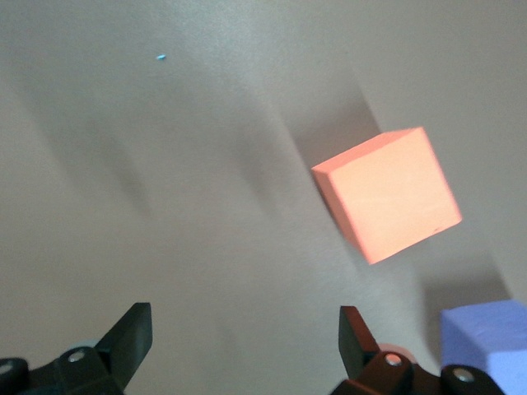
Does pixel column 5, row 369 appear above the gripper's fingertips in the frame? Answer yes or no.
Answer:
no
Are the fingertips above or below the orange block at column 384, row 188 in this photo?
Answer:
below
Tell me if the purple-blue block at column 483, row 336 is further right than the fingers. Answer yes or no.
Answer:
yes
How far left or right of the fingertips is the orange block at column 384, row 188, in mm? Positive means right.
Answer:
82
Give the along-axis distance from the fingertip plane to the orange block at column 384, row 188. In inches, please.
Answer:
1.3
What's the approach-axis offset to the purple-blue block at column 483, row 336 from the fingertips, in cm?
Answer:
5.3
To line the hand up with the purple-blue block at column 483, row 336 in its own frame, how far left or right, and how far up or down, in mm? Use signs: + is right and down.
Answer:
(162, 37)
